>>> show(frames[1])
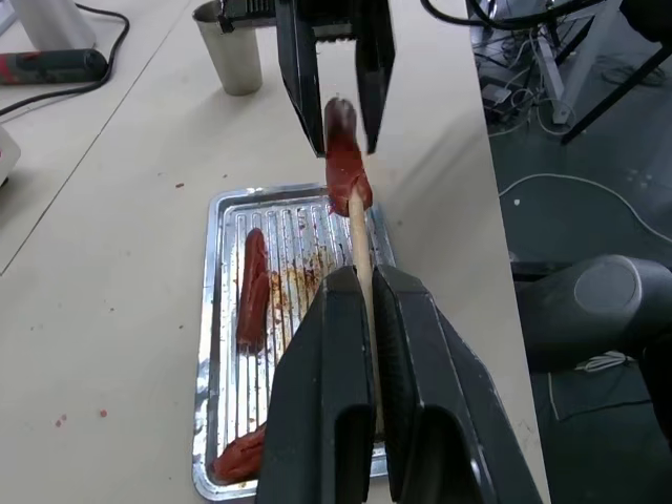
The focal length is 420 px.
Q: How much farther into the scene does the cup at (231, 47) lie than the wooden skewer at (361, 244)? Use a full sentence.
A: The front-to-back separation from the wooden skewer at (361, 244) back to the cup at (231, 47) is 304 mm.
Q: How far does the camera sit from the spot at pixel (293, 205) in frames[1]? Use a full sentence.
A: Looking through the camera, the spot at pixel (293, 205) in frames[1] is about 347 mm away.
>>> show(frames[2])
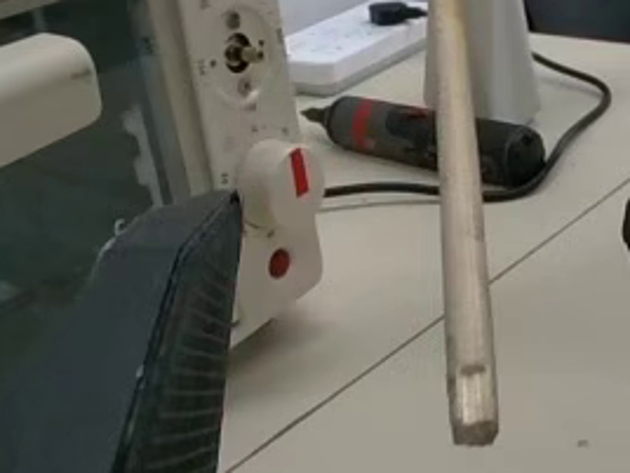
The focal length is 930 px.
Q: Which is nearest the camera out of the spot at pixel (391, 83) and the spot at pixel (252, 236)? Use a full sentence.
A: The nearer to the camera, of the spot at pixel (391, 83) and the spot at pixel (252, 236), is the spot at pixel (252, 236).
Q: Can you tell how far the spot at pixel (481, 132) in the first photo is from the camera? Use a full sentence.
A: The z-distance from the camera to the spot at pixel (481, 132) in the first photo is 389 mm.
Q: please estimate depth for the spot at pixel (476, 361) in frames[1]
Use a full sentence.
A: From where the picture was taken, the spot at pixel (476, 361) in frames[1] is about 65 mm away.
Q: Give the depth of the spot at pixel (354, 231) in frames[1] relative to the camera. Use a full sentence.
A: The depth at the spot at pixel (354, 231) in frames[1] is 117 mm.
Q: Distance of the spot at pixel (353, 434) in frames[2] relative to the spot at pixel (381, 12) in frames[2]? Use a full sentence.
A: The direct distance between the spot at pixel (381, 12) in frames[2] and the spot at pixel (353, 434) in frames[2] works out to 557 mm.
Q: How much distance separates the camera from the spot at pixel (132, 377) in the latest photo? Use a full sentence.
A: The estimated depth of the spot at pixel (132, 377) in the latest photo from the camera is 67 mm.
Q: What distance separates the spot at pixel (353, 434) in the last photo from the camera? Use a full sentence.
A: The spot at pixel (353, 434) in the last photo appears at a camera distance of 369 mm.
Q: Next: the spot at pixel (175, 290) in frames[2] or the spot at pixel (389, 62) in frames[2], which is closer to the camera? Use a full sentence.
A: The nearer to the camera, of the spot at pixel (175, 290) in frames[2] and the spot at pixel (389, 62) in frames[2], is the spot at pixel (175, 290) in frames[2].
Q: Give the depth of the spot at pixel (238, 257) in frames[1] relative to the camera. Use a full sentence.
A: The spot at pixel (238, 257) in frames[1] has a depth from the camera of 317 mm.
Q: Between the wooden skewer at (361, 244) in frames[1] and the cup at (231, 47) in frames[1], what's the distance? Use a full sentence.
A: The distance from the wooden skewer at (361, 244) in frames[1] to the cup at (231, 47) in frames[1] is 384 mm.
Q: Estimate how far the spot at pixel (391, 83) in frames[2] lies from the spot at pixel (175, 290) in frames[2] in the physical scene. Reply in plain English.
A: Straight-line distance, the spot at pixel (175, 290) in frames[2] to the spot at pixel (391, 83) in frames[2]: 673 mm.
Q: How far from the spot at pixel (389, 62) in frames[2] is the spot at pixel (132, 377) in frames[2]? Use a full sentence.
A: The distance from the spot at pixel (132, 377) in frames[2] to the spot at pixel (389, 62) in frames[2] is 729 mm.
